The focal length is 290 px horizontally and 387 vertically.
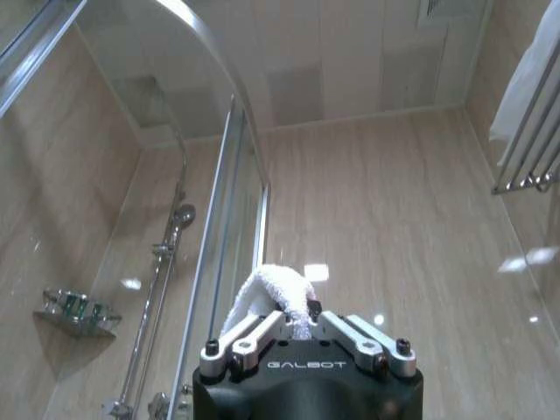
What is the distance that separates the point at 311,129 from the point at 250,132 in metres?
0.527

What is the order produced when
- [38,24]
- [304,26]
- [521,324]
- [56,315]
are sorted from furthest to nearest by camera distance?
[304,26]
[56,315]
[521,324]
[38,24]

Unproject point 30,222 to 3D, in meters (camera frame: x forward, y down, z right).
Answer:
(1.150, 0.029, -1.025)

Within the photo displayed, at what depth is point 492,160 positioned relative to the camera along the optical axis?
1333 mm

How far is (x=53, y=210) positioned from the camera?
4.084 feet

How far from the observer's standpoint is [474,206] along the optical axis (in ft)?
4.219

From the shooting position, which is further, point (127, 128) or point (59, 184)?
point (127, 128)

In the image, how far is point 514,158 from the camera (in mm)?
917

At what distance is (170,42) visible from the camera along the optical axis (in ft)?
4.690

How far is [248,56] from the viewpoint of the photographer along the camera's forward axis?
58.48 inches

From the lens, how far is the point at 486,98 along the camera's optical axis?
1.364 meters

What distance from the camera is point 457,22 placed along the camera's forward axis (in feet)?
4.403

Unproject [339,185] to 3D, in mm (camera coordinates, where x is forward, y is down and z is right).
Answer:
(1471, -107, 296)

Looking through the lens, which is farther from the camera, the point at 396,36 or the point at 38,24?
the point at 396,36

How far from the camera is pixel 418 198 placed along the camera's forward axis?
4.452 feet

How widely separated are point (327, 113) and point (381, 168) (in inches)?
15.89

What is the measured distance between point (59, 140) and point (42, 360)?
0.718 m

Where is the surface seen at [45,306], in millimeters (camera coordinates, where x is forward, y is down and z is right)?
(1180, 292, -991)

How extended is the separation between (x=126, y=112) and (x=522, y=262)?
206.8 centimetres

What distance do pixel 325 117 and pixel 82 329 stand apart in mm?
1459

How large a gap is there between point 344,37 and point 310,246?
793 millimetres

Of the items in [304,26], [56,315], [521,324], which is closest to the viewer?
[521,324]
